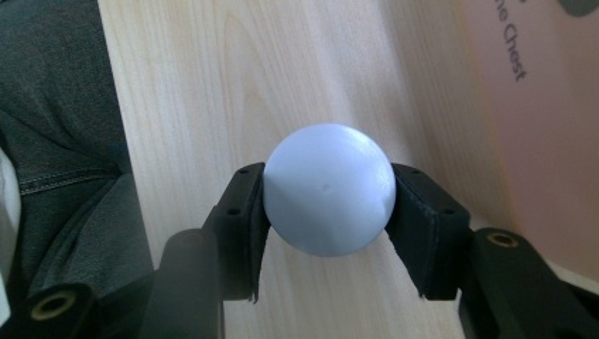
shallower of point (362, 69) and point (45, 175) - point (362, 69)
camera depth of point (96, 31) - 24.6 centimeters
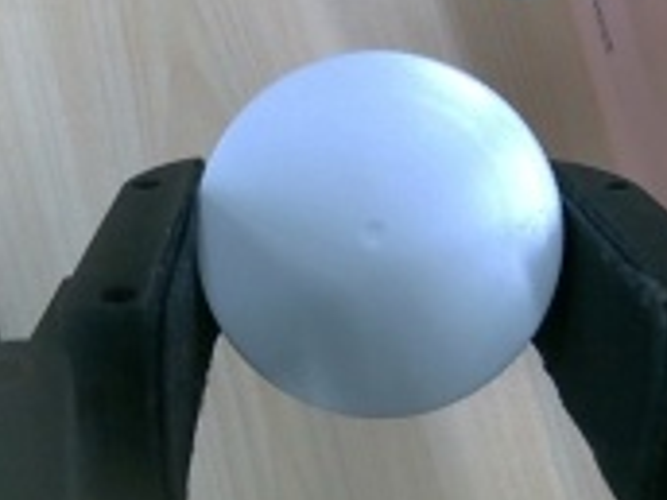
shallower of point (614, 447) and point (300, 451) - point (614, 447)
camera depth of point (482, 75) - 22.4 centimeters
